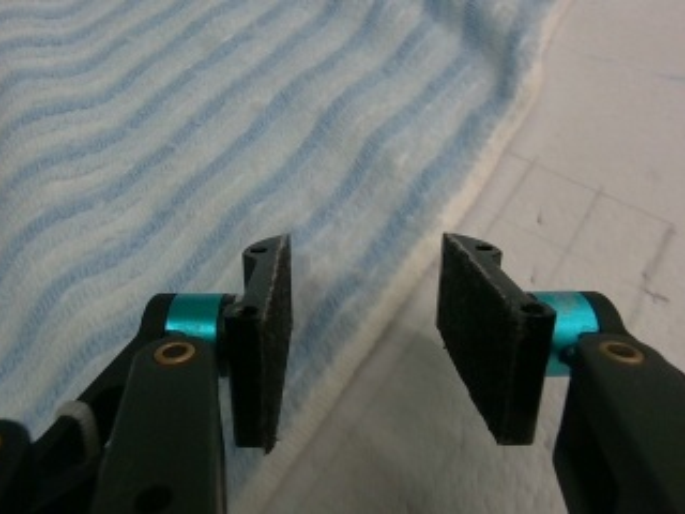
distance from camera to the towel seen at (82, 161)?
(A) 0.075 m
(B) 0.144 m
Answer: (B)
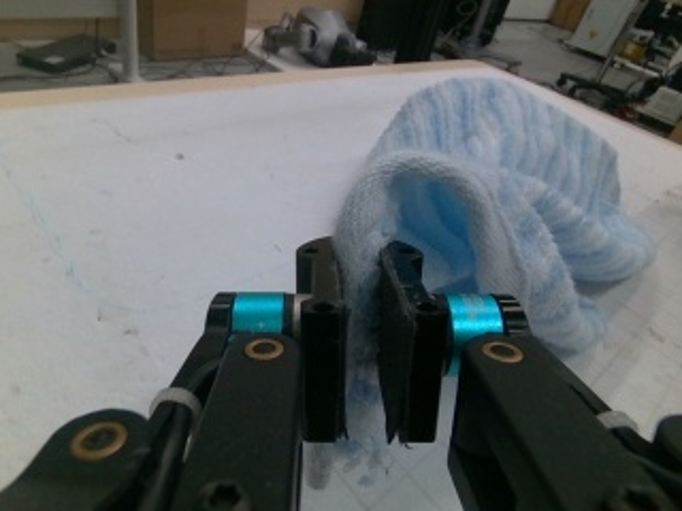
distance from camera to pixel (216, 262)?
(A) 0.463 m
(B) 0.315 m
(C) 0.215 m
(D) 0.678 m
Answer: (C)
